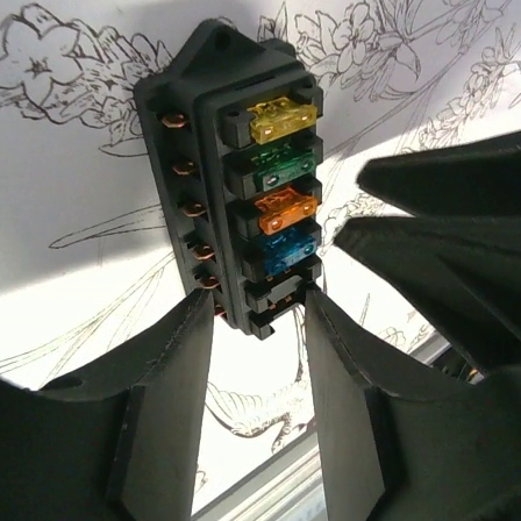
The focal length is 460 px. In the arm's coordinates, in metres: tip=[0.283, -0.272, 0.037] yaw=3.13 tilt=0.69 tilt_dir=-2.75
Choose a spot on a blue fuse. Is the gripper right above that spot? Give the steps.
Blue fuse: at (288, 247)
Spot straight below the gripper: (239, 294)
Error right in the picture ≈ 0.016 m
Error up in the picture ≈ 0.016 m
Picture right, in the arm's axes = (cos(yaw), sin(yaw)) = (cos(3.13), sin(3.13)) = (-1.000, 0.012)
Picture up, in the arm's axes = (-sin(yaw), cos(yaw)) = (-0.012, -1.000)
Move = error right × picture right + error up × picture up = 0.016 × (-1.000, 0.012) + 0.016 × (-0.012, -1.000) = (-0.016, -0.016) m
Target = tip + move = (0.283, -0.272) + (-0.016, -0.016) = (0.267, -0.288) m
Length of the move = √((-0.016)² + (-0.016)²) = 0.023 m
Lined up (within 0.02 m)? 0.023 ≥ 0.02, so no
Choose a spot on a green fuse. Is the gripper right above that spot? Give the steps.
Green fuse: at (280, 163)
Spot straight below the gripper: (239, 294)
Error right in the picture ≈ 0.012 m
Error up in the picture ≈ 0.046 m
Picture right, in the arm's axes = (cos(yaw), sin(yaw)) = (cos(3.13), sin(3.13)) = (-1.000, 0.012)
Picture up, in the arm's axes = (-sin(yaw), cos(yaw)) = (-0.012, -1.000)
Move = error right × picture right + error up × picture up = 0.012 × (-1.000, 0.012) + 0.046 × (-0.012, -1.000) = (-0.013, -0.046) m
Target = tip + move = (0.283, -0.272) + (-0.013, -0.046) = (0.270, -0.318) m
Length of the move = √((-0.013)² + (-0.046)²) = 0.048 m
Lined up (within 0.02 m)? 0.048 ≥ 0.02, so no
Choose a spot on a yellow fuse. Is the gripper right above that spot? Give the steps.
Yellow fuse: at (280, 116)
Spot straight below the gripper: (239, 294)
Error right in the picture ≈ 0.012 m
Error up in the picture ≈ 0.059 m
Picture right, in the arm's axes = (cos(yaw), sin(yaw)) = (cos(3.13), sin(3.13)) = (-1.000, 0.012)
Picture up, in the arm's axes = (-sin(yaw), cos(yaw)) = (-0.012, -1.000)
Move = error right × picture right + error up × picture up = 0.012 × (-1.000, 0.012) + 0.059 × (-0.012, -1.000) = (-0.013, -0.059) m
Target = tip + move = (0.283, -0.272) + (-0.013, -0.059) = (0.270, -0.331) m
Length of the move = √((-0.013)² + (-0.059)²) = 0.060 m
Lined up (within 0.02 m)? 0.060 ≥ 0.02, so no
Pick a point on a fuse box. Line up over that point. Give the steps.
Fuse box: at (232, 113)
Spot straight below the gripper: (239, 294)
Error right in the picture ≈ 0.000 m
Error up in the picture ≈ 0.061 m
Picture right, in the arm's axes = (cos(yaw), sin(yaw)) = (cos(3.13), sin(3.13)) = (-1.000, 0.012)
Picture up, in the arm's axes = (-sin(yaw), cos(yaw)) = (-0.012, -1.000)
Move = error right × picture right + error up × picture up = 0.000 × (-1.000, 0.012) + 0.061 × (-0.012, -1.000) = (-0.001, -0.061) m
Target = tip + move = (0.283, -0.272) + (-0.001, -0.061) = (0.282, -0.333) m
Length of the move = √((-0.001)² + (-0.061)²) = 0.061 m
Lined up to begin with (within 0.02 m)? 0.061 ≥ 0.02, so no
